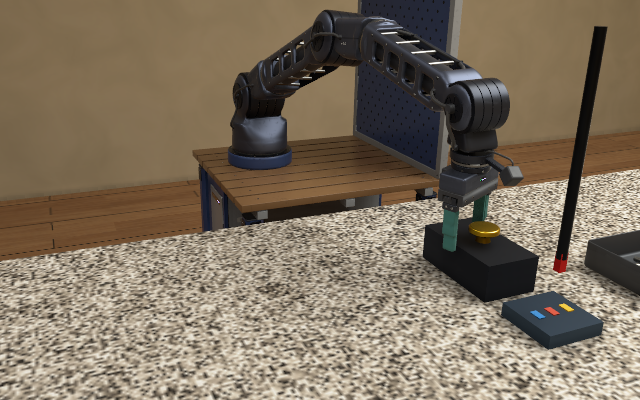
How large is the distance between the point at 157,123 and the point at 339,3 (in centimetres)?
154.6

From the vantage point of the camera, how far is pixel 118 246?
1143mm

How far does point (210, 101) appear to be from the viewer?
423.6 centimetres

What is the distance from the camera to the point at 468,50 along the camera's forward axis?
4958 millimetres

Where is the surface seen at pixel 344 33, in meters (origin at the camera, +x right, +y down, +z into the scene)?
(0.050, -0.342, 1.256)

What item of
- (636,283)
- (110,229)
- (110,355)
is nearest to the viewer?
(110,355)

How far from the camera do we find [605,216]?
1336 millimetres

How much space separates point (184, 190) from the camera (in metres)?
4.156

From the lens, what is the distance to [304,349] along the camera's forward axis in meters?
0.841

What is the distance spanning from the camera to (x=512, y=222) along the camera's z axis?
1293mm

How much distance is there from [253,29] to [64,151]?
149.0 centimetres

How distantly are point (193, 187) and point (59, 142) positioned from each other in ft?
2.943

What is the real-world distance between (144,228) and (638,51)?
15.802 ft

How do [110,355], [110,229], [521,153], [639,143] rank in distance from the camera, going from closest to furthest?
[110,355] < [110,229] < [521,153] < [639,143]

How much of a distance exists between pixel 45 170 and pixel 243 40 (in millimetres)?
1559

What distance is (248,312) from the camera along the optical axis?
929mm

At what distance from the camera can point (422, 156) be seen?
184.9 cm

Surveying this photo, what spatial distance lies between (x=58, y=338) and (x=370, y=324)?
44.3cm

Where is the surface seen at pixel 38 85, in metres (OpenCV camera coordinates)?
(-1.734, -0.705, 3.768)

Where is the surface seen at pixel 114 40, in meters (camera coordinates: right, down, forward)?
(-1.297, -1.007, 3.860)

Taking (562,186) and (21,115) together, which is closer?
(562,186)
